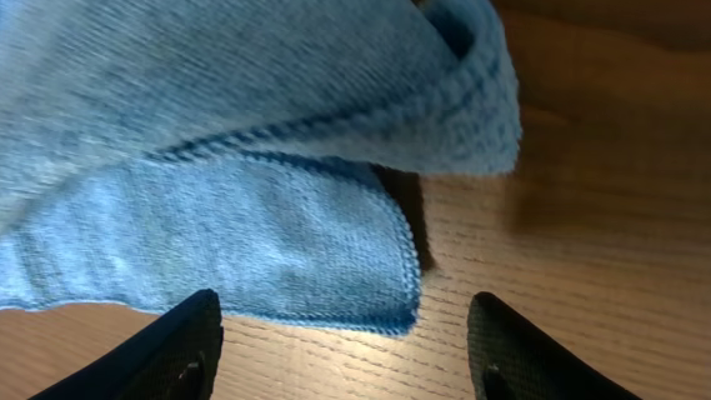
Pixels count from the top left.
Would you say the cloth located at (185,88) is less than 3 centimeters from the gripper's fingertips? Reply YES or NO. NO
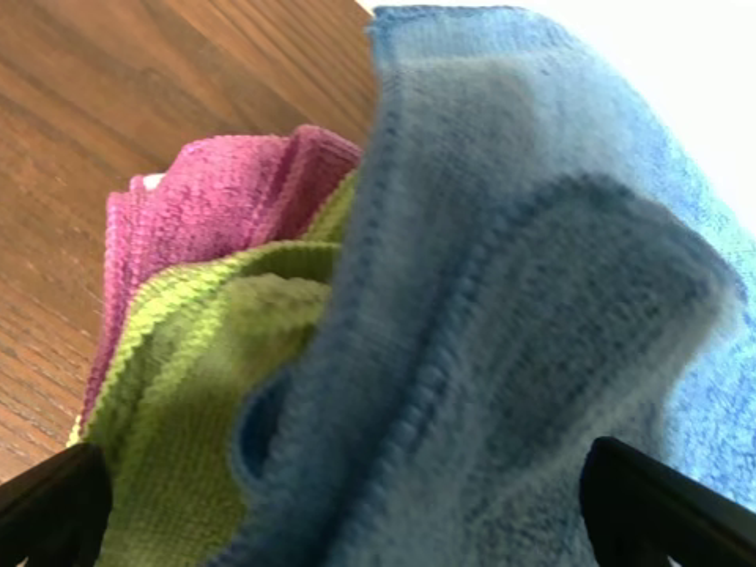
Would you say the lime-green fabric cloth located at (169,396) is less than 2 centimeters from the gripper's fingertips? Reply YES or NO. NO
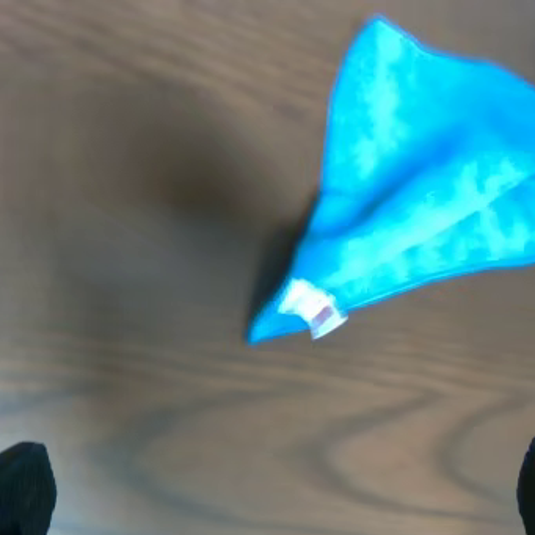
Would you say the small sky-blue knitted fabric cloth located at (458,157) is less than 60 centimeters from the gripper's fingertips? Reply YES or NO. YES
